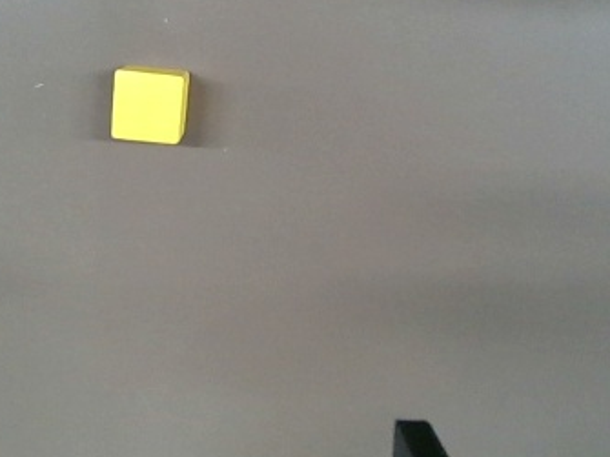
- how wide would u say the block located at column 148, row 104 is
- Roughly 5.4 centimetres.
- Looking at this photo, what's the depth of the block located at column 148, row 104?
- Roughly 50.2 centimetres.
